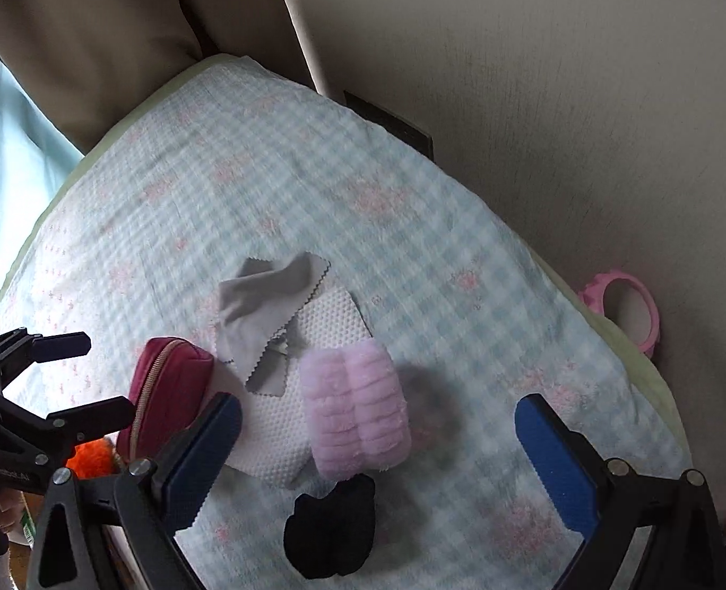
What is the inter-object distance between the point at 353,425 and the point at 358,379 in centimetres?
2.2

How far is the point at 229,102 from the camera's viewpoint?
350 millimetres

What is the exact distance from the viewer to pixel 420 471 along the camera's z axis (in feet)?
0.578

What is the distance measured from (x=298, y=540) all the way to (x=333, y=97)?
0.773m

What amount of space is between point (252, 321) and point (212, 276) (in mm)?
75

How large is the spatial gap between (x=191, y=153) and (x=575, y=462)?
43.2 centimetres

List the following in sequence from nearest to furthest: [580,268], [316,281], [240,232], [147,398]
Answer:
[147,398] → [316,281] → [240,232] → [580,268]

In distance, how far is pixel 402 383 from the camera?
0.199 meters

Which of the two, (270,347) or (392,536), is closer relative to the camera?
(392,536)

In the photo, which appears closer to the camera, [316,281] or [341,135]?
[316,281]

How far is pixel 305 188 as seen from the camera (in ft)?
0.871

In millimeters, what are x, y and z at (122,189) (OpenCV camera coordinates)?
(-337, -148, 346)

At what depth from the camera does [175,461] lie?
7.1 cm

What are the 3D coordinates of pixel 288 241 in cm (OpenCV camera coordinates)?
(-5.9, -4.2, 25.2)

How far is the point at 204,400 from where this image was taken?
8.24 inches

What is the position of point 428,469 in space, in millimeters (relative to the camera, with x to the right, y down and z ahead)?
(39, 106, 176)

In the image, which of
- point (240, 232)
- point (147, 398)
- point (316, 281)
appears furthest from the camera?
point (240, 232)

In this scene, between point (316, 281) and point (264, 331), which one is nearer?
point (264, 331)

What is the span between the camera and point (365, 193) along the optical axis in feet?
0.823

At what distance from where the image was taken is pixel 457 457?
174 mm

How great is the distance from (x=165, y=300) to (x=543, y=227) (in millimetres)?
456

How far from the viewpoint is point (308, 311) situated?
0.226 meters

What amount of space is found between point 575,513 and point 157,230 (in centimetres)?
38.8
